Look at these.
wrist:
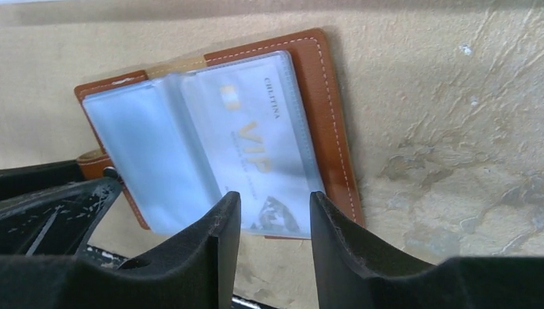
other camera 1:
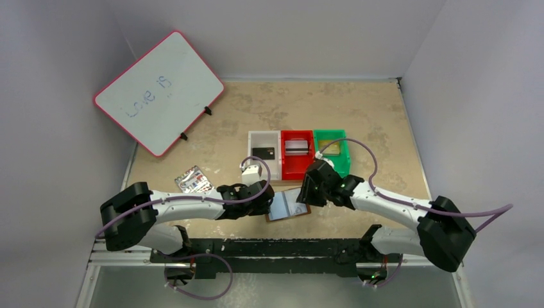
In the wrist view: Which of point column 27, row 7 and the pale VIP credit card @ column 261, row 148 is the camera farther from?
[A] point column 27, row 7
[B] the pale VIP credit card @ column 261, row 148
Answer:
[A] point column 27, row 7
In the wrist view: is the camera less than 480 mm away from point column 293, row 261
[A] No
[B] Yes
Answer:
[B] Yes
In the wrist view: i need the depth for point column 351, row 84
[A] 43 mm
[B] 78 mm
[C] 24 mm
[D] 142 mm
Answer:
[D] 142 mm
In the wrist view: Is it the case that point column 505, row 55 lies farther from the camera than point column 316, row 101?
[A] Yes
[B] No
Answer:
[B] No
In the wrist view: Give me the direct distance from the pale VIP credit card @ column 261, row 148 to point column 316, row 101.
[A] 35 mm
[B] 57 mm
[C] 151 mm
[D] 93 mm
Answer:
[A] 35 mm
